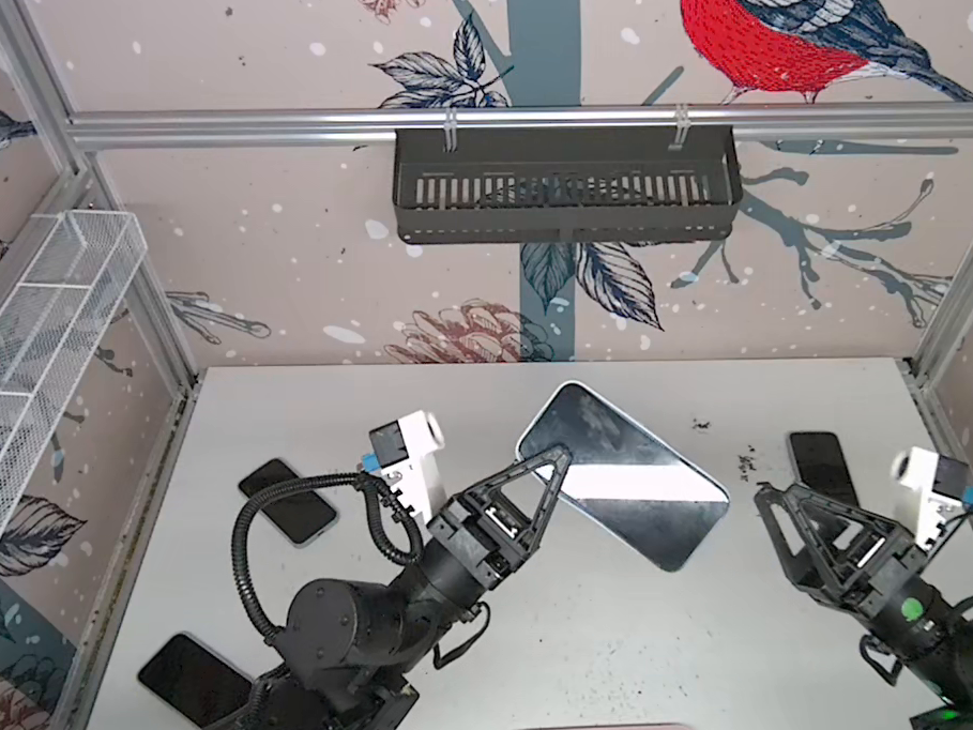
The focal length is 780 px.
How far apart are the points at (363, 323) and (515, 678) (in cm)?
62.0
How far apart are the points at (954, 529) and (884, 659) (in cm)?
12.1
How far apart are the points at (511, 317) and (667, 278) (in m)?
0.248
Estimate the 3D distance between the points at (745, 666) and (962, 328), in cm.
66.9
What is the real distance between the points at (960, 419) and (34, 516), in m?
1.311
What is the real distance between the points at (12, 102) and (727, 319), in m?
1.006
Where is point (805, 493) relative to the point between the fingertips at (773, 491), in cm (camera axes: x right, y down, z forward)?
1.1, -0.1, -3.9
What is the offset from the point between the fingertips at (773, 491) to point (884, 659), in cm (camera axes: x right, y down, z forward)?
8.0, 12.8, -1.5
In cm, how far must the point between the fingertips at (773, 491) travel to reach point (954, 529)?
15.2
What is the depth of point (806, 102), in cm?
98.3
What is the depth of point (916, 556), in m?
0.554
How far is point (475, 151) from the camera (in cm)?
97.8
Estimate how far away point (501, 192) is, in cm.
110.0
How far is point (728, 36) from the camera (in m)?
0.920
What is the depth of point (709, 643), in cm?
94.3
